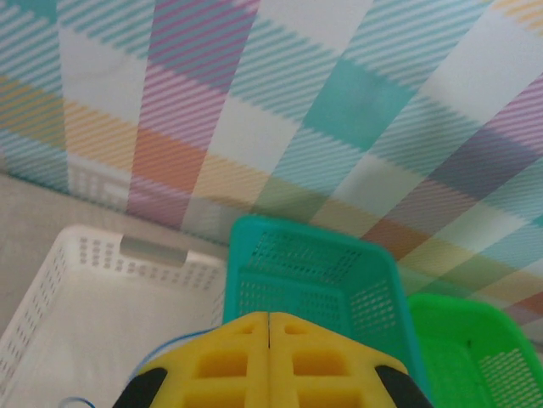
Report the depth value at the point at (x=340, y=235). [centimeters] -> Somewhere near 50.2 cm.
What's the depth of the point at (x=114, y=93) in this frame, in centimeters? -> Roughly 37.0 cm.
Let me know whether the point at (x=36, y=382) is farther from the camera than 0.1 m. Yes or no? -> Yes.
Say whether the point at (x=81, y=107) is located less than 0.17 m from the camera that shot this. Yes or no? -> No.
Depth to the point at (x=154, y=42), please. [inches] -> Depth: 12.8 in.
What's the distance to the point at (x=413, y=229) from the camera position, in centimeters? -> 48.8 cm or so.
